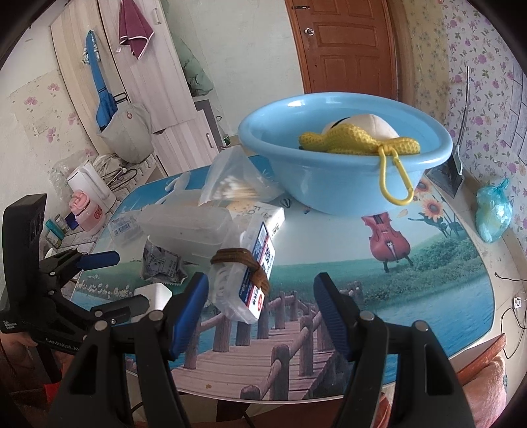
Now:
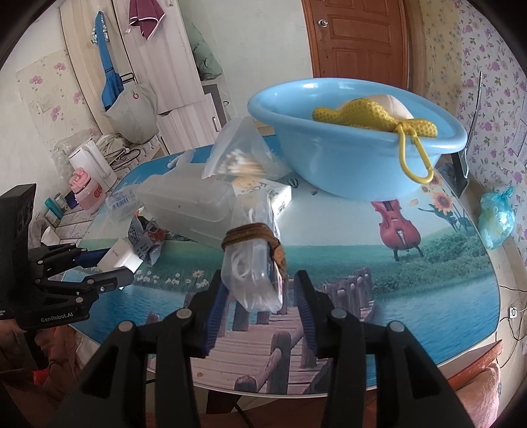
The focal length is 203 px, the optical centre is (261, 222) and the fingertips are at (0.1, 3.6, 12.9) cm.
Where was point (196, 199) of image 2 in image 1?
[196, 225]
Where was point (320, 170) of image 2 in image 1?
[311, 191]
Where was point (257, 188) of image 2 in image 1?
[252, 211]
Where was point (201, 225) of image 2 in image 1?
[203, 249]
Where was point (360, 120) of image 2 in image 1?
[344, 144]
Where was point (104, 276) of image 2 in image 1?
[114, 305]
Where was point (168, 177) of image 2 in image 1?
[166, 206]
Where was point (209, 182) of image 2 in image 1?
[207, 209]
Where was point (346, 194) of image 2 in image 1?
[337, 211]
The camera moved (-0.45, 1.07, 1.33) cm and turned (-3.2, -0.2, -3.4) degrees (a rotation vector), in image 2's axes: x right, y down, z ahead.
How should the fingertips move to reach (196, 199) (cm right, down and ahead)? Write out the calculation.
Same point in image 1: (196, 225)
Lens distortion: too large to triangulate
Depth by eye ≈ 14.8 cm
Right of the camera ≈ -4.9 cm
Down from the camera ≈ -1.8 cm
From the fingertips = (right, down, depth) - fingertips = (-4.9, -1.8, 14.8) - (0.1, 3.6, 12.9) = (-5.0, -5.4, 1.9) cm
Between the fingers? no
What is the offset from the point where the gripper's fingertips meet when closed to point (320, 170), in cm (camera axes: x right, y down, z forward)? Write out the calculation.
Same point in image 1: (311, 191)
Lens distortion: too large to triangulate
Depth by eye ≈ 17.3 cm
Right of the camera ≈ 5.4 cm
Down from the camera ≈ -4.7 cm
From the fingertips = (right, down, depth) - fingertips = (5.4, -4.7, 17.3) - (0.1, 3.6, 12.9) = (5.3, -8.3, 4.4) cm
Between the fingers? no
